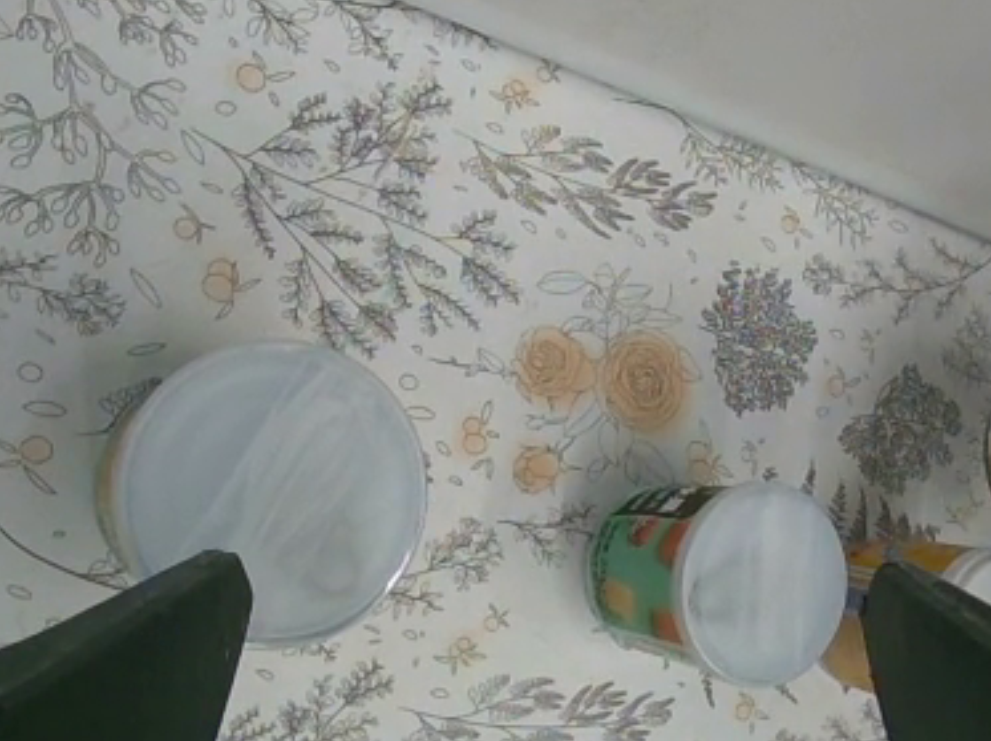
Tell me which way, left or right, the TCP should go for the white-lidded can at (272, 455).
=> left
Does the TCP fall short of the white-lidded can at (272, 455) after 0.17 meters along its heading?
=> no
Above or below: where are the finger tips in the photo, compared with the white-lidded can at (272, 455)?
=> below
